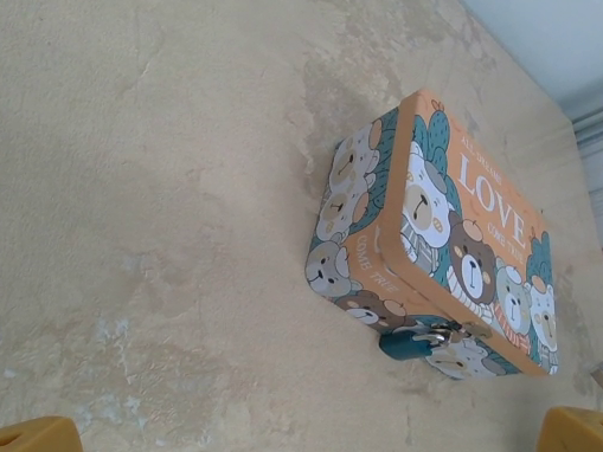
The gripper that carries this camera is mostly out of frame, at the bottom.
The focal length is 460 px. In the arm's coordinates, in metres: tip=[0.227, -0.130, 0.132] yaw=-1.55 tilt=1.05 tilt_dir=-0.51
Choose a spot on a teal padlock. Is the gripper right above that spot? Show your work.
Teal padlock: pixel (416, 339)
Spot straight below the gripper: (94, 439)
Offset right in the image ≈ 0.175 m
Offset up in the image ≈ 0.063 m
Image right, in the arm's axes = (cos(yaw), sin(yaw)) = (cos(-1.55), sin(-1.55)) = (0.021, -1.000)
Image up, in the arm's axes = (-sin(yaw), cos(yaw)) = (1.000, 0.021)
Move = offset right * image right + offset up * image up = 0.175 * (0.021, -1.000) + 0.063 * (1.000, 0.021) = (0.067, -0.174) m
Target = tip + move = (0.227, -0.130) + (0.067, -0.174) = (0.294, -0.304) m
Length of the move = sqrt(0.067^2 + (-0.174)^2) = 0.186 m
Lined up (within 0.02 m)? 0.186 >= 0.02, so no
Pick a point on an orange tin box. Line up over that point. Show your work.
Orange tin box: pixel (449, 238)
Spot straight below the gripper: (94, 439)
Offset right in the image ≈ 0.146 m
Offset up in the image ≈ 0.107 m
Image right, in the arm's axes = (cos(yaw), sin(yaw)) = (cos(-1.55), sin(-1.55)) = (0.021, -1.000)
Image up, in the arm's axes = (-sin(yaw), cos(yaw)) = (1.000, 0.021)
Move = offset right * image right + offset up * image up = 0.146 * (0.021, -1.000) + 0.107 * (1.000, 0.021) = (0.110, -0.144) m
Target = tip + move = (0.227, -0.130) + (0.110, -0.144) = (0.337, -0.274) m
Length of the move = sqrt(0.110^2 + (-0.144)^2) = 0.181 m
Lined up before moving (within 0.02 m)? 0.181 >= 0.02, so no
